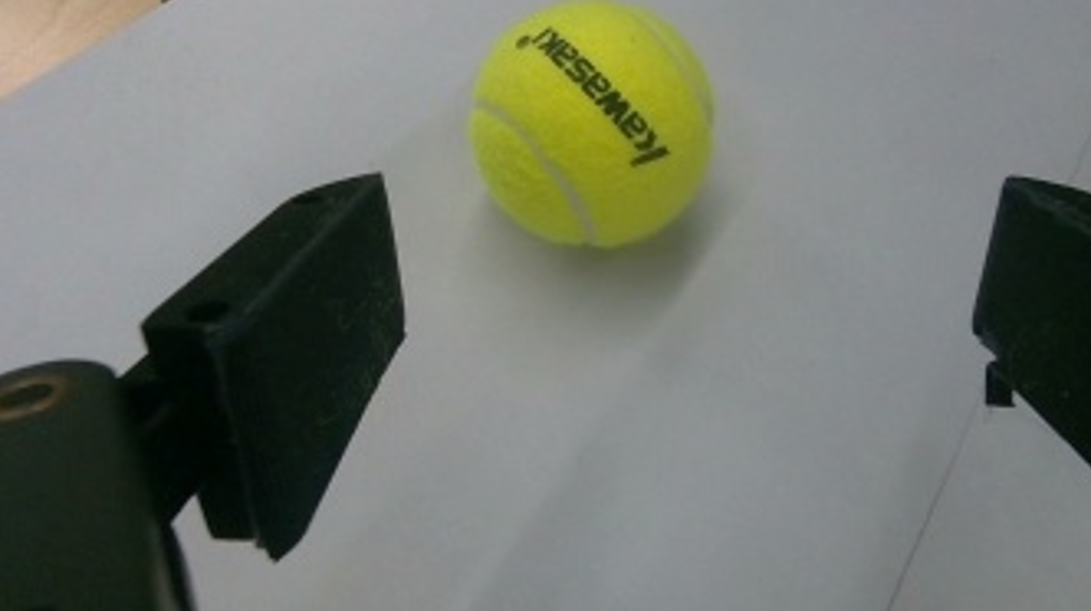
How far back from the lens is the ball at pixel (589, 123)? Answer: 167 mm.
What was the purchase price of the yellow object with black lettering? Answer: The photo does not show what the object cost, so its price cannot be determined.
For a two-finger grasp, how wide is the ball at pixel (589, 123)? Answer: 62 mm.
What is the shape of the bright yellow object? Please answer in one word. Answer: Spherical
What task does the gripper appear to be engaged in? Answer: The open gripper appears to be approaching a tennis ball, possibly to pick it up.
